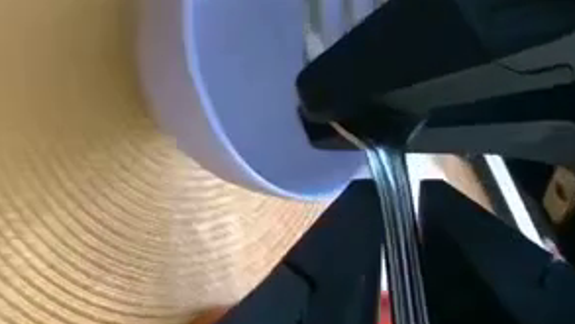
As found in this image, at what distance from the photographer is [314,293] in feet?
0.223

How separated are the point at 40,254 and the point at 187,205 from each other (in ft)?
0.256

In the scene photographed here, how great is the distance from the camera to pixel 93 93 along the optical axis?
28.9cm

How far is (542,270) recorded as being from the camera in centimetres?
7.1

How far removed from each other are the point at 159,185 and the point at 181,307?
0.060m

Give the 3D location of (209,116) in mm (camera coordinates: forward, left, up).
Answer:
(243, 29, 18)

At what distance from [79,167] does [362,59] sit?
0.199m

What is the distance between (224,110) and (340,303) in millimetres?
280

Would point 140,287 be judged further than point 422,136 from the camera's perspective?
Yes

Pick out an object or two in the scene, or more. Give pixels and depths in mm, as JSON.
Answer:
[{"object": "pale lavender bowl", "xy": [220, 36], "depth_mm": 340}, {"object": "thin metal utensil", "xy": [385, 165], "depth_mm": 112}]

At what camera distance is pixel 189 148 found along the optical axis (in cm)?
27.1

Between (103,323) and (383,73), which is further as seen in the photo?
(103,323)

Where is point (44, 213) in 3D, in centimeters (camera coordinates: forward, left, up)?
(27.2, 9.8, -2.0)

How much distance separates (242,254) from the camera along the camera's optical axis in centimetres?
35.5

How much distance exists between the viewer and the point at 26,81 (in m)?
0.266

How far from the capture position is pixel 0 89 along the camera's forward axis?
25.8cm

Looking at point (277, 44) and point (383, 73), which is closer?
point (383, 73)

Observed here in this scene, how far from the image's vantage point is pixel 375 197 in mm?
96
